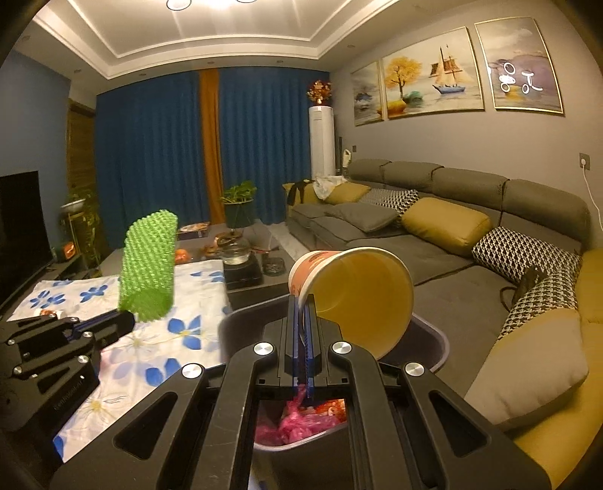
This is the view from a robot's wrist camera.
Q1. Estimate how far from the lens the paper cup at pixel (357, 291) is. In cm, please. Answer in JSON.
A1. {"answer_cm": 16.3}

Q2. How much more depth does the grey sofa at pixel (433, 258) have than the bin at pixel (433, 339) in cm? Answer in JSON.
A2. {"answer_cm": 97.1}

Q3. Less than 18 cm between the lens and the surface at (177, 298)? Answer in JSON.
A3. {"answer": false}

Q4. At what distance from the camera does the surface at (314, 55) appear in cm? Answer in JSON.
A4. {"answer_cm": 248.6}

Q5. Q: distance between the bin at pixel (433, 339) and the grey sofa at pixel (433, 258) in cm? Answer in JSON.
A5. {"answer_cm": 115.4}

